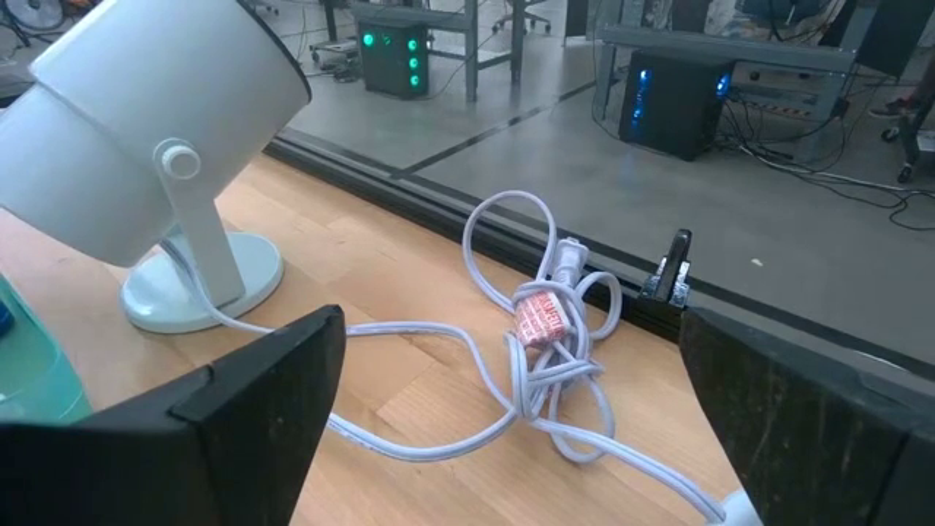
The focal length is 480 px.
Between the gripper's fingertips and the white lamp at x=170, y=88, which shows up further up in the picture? In the picture, the white lamp at x=170, y=88 appears further up.
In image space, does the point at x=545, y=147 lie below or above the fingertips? In the 2D image, the point at x=545, y=147 is above the fingertips.
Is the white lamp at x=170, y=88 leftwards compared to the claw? yes
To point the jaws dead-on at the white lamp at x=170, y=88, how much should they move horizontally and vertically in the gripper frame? Move the gripper 6.4 in left and 2.2 in up.
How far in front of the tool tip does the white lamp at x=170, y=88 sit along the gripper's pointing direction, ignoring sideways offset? Estimated 6.2 in.
